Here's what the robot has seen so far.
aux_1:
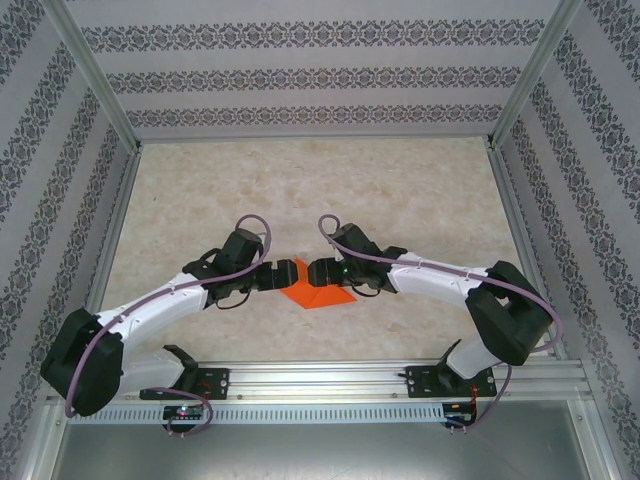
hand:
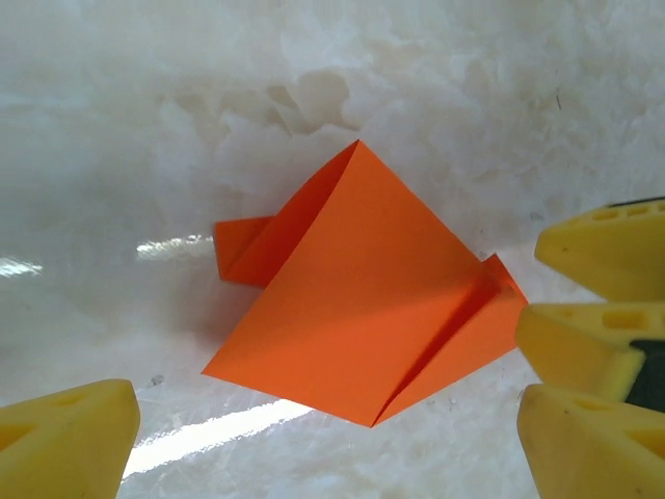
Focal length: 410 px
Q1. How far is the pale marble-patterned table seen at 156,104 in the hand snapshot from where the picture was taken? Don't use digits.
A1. fourteen centimetres

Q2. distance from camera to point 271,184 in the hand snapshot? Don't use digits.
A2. seventeen centimetres

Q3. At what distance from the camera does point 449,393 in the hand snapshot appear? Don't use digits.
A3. twenty-two centimetres

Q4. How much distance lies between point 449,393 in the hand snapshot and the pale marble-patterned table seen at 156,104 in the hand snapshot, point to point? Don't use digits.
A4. nineteen centimetres

